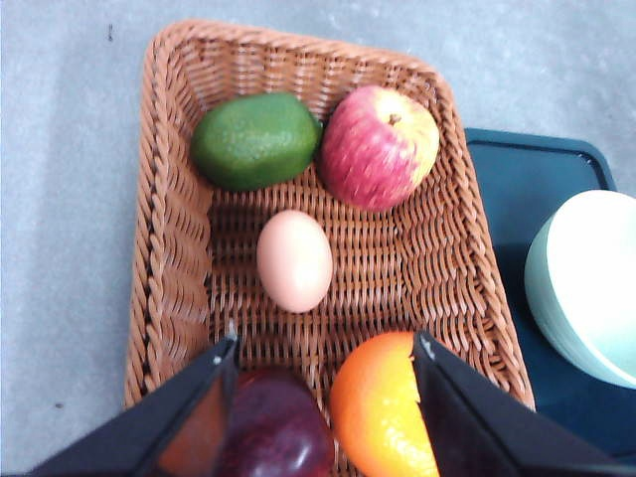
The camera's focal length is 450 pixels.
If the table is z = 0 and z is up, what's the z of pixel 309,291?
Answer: ~4.5 cm.
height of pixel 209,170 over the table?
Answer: ~4.3 cm.
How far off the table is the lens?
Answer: ~27.7 cm.
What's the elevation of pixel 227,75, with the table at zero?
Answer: ~4.0 cm.
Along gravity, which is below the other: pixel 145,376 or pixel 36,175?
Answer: Pixel 36,175.
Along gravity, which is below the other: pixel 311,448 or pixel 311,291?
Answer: Pixel 311,291.
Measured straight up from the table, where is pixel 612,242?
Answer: ~2.9 cm.
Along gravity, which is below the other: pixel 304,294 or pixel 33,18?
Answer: Pixel 33,18.
